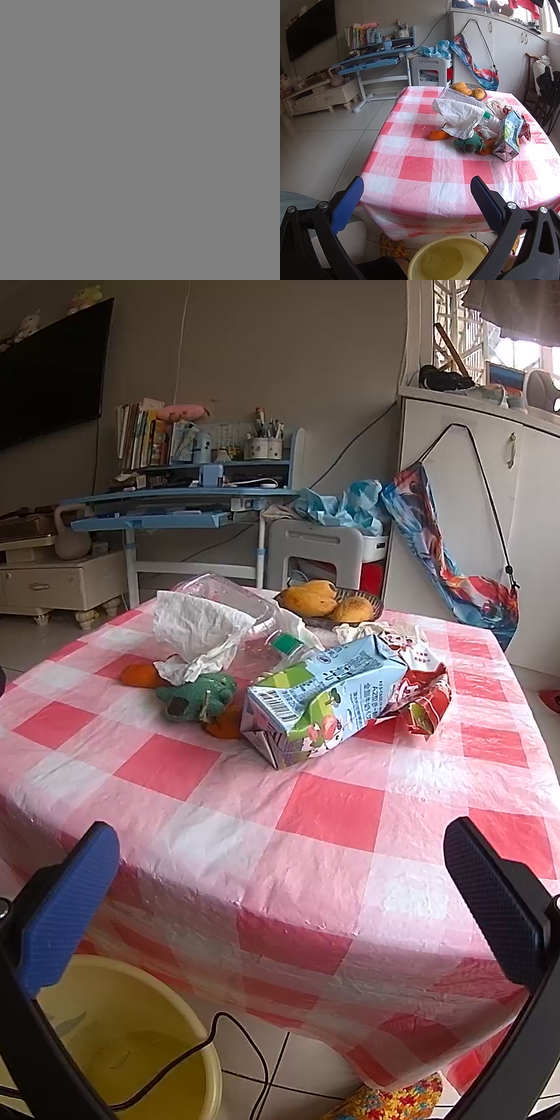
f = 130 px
**Between the green toy seen at [468, 144] and the table seen at [439, 189], which is at greater depth?**
The green toy.

**I'm wondering how far the surface at [328, 111] is from the table seen at [439, 189]. Round it.**
Roughly 179 centimeters.

**Can you tell if the surface at [420, 122] is more than 15 centimeters away from the camera?**
Yes.

**For this image, determine the depth of the surface at [346, 141]. Round it.**
Roughly 97 centimeters.

**Report the depth value at the surface at [373, 62]. Round it.**
Roughly 87 centimeters.

**What's the z-distance of the surface at [328, 111] from the camera? Round it.**
Roughly 142 centimeters.

**Is the surface at [441, 208] located more distant from the camera compared to the surface at [463, 60]?**
No.

